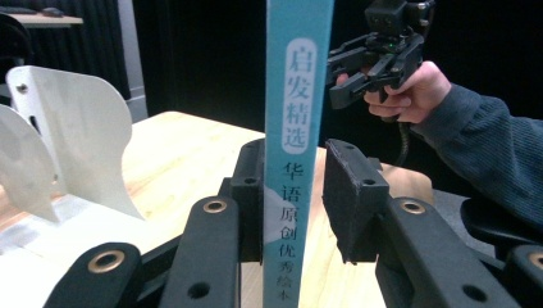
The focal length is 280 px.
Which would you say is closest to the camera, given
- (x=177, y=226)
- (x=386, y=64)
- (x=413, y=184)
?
(x=386, y=64)

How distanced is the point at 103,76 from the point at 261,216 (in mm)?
2365

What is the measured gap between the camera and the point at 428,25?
11.47 inches

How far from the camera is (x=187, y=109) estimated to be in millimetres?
1400

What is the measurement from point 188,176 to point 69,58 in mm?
1884

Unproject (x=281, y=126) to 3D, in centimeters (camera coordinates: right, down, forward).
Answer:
(0.3, -0.6, 6.5)

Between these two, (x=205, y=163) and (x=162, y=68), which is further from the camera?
(x=162, y=68)

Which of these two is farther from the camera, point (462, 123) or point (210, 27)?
point (210, 27)

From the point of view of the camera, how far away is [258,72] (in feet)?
3.89

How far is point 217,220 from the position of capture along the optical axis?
0.212 feet

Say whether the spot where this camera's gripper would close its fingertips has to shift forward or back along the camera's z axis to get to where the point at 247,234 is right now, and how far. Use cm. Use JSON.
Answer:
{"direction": "back", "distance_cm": 3.4}

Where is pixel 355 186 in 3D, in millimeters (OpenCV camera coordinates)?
(22, 9, 73)

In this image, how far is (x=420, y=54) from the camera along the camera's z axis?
0.983 feet

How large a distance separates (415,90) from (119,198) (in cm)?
38.8

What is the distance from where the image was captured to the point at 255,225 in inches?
3.03

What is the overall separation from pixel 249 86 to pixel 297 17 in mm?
1209

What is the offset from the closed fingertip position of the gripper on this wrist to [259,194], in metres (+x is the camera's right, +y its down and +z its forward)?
(-0.014, 0.004, -0.038)

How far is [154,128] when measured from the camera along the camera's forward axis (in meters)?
0.59

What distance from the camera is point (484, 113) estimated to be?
13.62 inches

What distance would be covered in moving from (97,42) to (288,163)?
2.33 metres

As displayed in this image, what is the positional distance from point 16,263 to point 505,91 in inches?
47.20

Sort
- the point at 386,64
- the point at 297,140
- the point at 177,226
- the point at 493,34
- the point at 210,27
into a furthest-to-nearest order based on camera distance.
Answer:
the point at 210,27 > the point at 493,34 > the point at 177,226 > the point at 386,64 > the point at 297,140

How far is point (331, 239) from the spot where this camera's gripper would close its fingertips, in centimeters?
25.8

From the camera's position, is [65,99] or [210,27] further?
[210,27]

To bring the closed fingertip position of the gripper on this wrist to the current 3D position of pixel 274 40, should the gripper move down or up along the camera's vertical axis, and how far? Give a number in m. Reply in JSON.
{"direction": "up", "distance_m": 0.030}

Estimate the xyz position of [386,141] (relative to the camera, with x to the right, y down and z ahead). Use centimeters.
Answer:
(44.1, -4.5, 105.4)

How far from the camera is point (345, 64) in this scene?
1.070 feet
